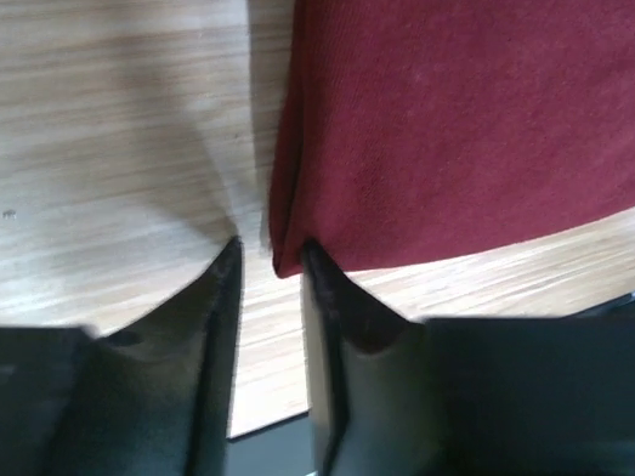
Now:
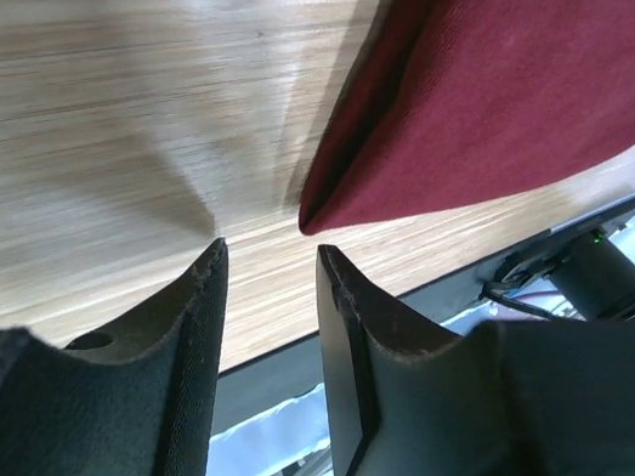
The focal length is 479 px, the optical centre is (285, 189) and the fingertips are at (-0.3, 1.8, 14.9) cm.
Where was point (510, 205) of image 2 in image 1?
[566, 269]
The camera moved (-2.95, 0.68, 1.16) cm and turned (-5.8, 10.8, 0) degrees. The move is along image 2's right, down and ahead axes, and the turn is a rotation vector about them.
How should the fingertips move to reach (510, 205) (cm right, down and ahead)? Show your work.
In image 1: (566, 269)
Lens distortion: small
Corrected for the turn = (566, 269) rotated by (5.8, -10.8, 0) degrees = (453, 215)
Parallax in x = 453 - 510 = -57 px
Pixels from centre = 453 - 285 = 168 px
Depth = (focal length * move right - pixels from centre * move ahead) / parallax = (479 * (-2.95) - 168 * 1.16) / (-57) = (-1413.05 - 194.88) / (-57) = -1607.93 / (-57) = 28.2 cm
Right of the camera = (x - centre x) * depth / focal length = (510 - 285) * 28.2 / 479 = 13.2 cm
Down from the camera = (y - centre y) * depth / focal length = (205 - 189) * 28.2 / 479 = 0.9 cm
From the fingertips = (right, down, depth) - fingertips = (13.2, 0.9, 28.2) - (-0.3, 1.8, 14.9) = (13.5, -0.9, 13.3) cm
Between the fingers? no
